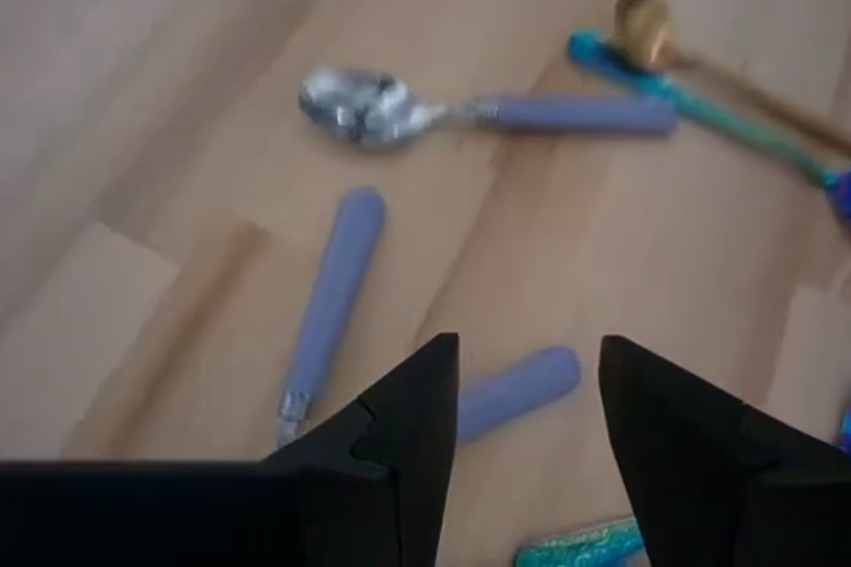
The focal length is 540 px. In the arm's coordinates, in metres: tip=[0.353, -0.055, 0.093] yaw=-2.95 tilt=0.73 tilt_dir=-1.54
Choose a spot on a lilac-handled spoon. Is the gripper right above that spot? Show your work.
Lilac-handled spoon: at (519, 388)
Where the gripper would land: (479, 417)
Offset right in the image ≈ 0.015 m
Offset up in the image ≈ 0.011 m
Image right, in the arm's axes = (cos(yaw), sin(yaw)) = (cos(-2.95), sin(-2.95)) = (-0.982, -0.190)
Image up, in the arm's axes = (-sin(yaw), cos(yaw)) = (0.190, -0.982)
Move = offset right · image right + offset up · image up = 0.015 · (-0.982, -0.190) + 0.011 · (0.190, -0.982) = (-0.013, -0.014) m
New position = tip + move = (0.353, -0.055) + (-0.013, -0.014) = (0.340, -0.069) m
Length of the move = √((-0.013)² + (-0.014)²) = 0.019 m
Lined up (within 0.02 m)? 0.019 < 0.02, so yes
